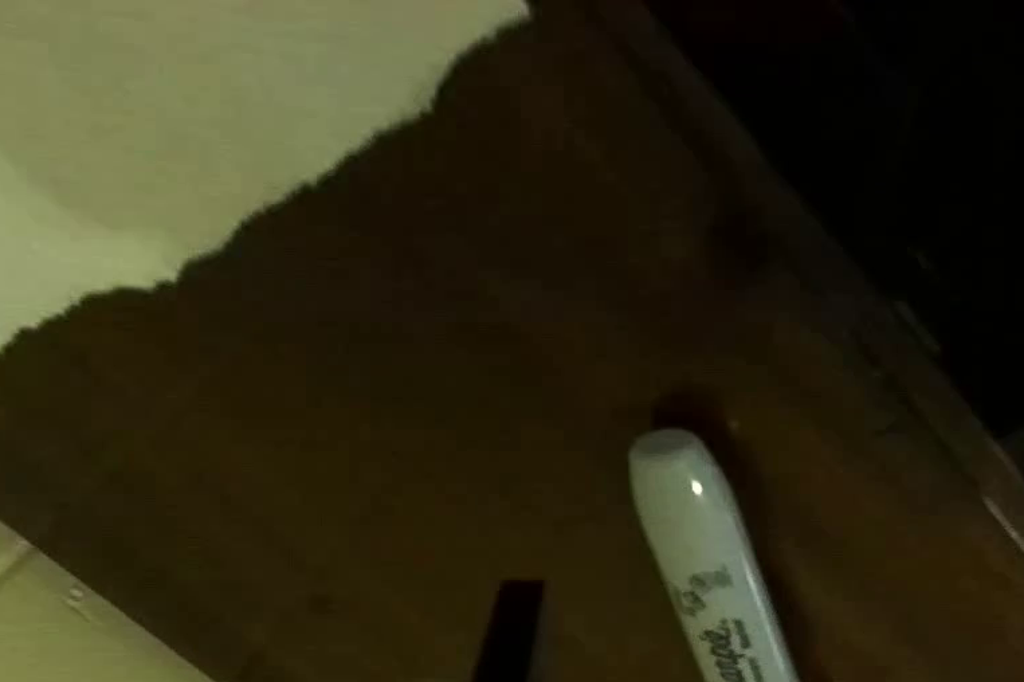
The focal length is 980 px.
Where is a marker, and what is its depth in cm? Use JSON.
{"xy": [685, 498], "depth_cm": 18.6}
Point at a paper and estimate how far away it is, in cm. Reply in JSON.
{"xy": [34, 145], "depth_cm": 19.4}
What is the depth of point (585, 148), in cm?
15.8
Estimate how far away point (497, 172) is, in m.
0.17
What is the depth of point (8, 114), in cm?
19.1
